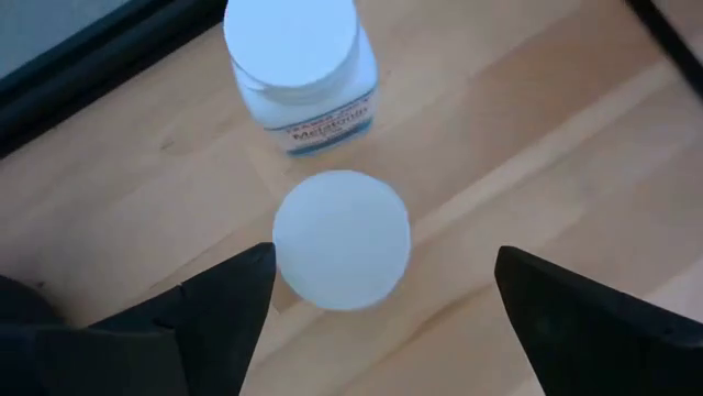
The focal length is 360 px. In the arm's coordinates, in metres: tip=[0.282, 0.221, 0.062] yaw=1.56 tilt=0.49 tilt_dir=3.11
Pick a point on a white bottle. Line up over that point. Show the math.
White bottle: at (303, 61)
Where the gripper would land: (386, 263)
Error right in the image ≈ -0.024 m
Error up in the image ≈ 0.057 m
Image right, in the arm's axes = (cos(yaw), sin(yaw)) = (cos(1.56), sin(1.56)) = (0.011, 1.000)
Image up, in the arm's axes = (-sin(yaw), cos(yaw)) = (-1.000, 0.011)
Move = error right × image right + error up × image up = -0.024 × (0.011, 1.000) + 0.057 × (-1.000, 0.011) = (-0.057, -0.023) m
Target = tip + move = (0.282, 0.221) + (-0.057, -0.023) = (0.225, 0.198) m
Length of the move = √((-0.057)² + (-0.023)²) = 0.061 m
Lined up before the move (within 0.02 m)? 0.061 ≥ 0.02, so no
